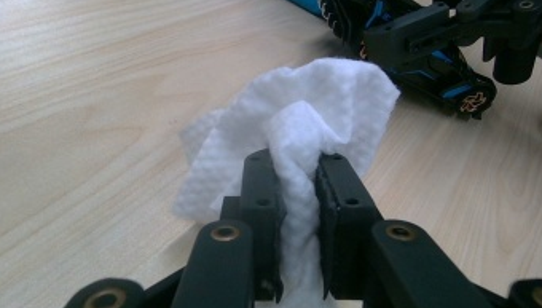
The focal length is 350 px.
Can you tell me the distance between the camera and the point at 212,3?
22.6cm

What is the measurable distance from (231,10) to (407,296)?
21.7cm

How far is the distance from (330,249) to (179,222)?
7.0 centimetres

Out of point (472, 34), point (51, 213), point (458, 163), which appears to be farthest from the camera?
point (458, 163)

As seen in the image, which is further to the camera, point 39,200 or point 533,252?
point 533,252

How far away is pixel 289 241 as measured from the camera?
91 mm

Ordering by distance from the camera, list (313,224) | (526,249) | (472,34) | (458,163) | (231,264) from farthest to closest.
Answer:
(458,163), (526,249), (472,34), (313,224), (231,264)

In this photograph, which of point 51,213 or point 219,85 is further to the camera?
point 219,85

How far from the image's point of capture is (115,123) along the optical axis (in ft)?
0.48

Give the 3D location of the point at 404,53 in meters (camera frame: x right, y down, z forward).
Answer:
(0.066, -0.050, 0.173)

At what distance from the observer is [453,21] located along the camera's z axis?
16.8 centimetres

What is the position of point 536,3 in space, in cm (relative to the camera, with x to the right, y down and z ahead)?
(11.5, -6.5, 15.3)

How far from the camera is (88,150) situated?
0.442 feet

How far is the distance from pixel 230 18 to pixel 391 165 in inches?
5.34

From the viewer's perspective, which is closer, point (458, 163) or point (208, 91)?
point (208, 91)

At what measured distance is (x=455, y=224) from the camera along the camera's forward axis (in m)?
0.18

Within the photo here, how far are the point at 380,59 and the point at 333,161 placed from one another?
10.4cm

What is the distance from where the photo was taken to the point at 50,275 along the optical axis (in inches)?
4.14

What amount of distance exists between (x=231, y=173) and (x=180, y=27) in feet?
0.43

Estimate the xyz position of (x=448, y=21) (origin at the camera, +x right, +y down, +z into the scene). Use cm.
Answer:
(8.5, -6.4, 16.8)

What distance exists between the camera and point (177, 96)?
16.8cm

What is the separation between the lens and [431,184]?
0.20 metres
